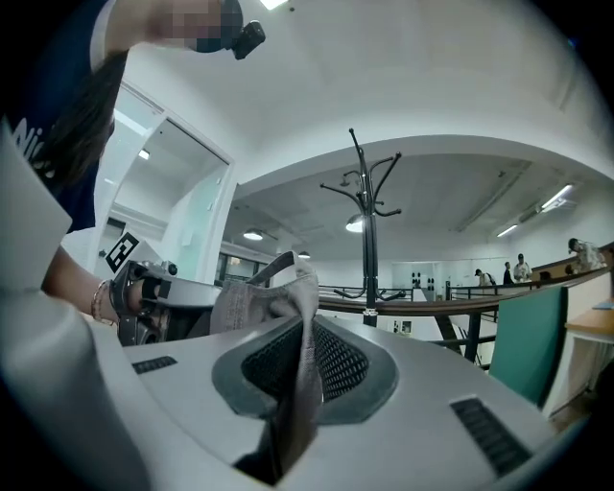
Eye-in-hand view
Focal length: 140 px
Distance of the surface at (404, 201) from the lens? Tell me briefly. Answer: Its depth is about 11.7 ft.
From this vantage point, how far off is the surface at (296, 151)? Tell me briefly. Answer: About 4.4 ft.
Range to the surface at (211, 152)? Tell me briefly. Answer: Looks like 4.3 ft.
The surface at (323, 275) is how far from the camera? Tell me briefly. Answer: 19.5 ft from the camera.
